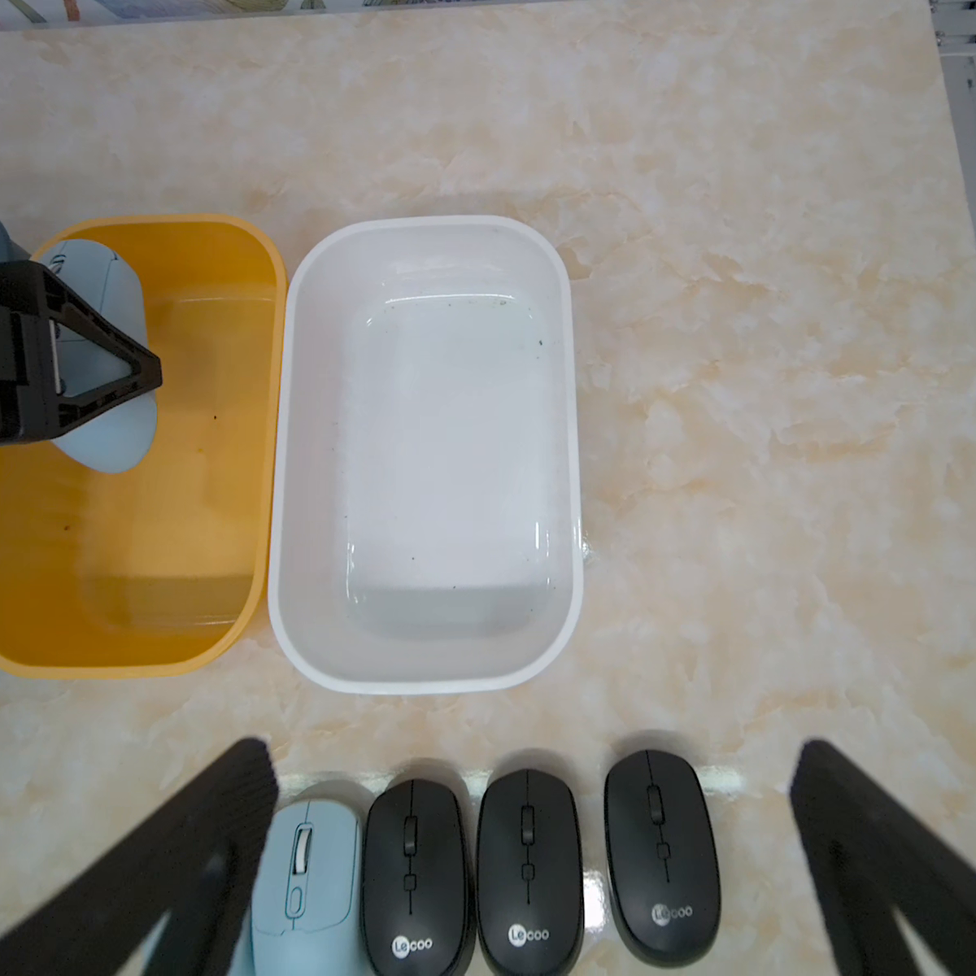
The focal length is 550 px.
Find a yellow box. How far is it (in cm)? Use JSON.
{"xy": [114, 567], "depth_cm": 34.9}
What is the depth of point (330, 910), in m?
0.282
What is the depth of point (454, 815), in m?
0.303
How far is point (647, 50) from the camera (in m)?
0.415
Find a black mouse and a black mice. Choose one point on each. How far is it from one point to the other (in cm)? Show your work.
Black mouse: at (531, 845), depth ≈ 29.1 cm
Black mice: at (661, 851), depth ≈ 28.6 cm
Offset in the image plane ≈ 6.8 cm
Depth offset = 29.1 - 28.6 = 0.5 cm
Distance = √(offset in the image plane² + depth offset²) = √(6.8² + 0.5²) = 6.8 cm
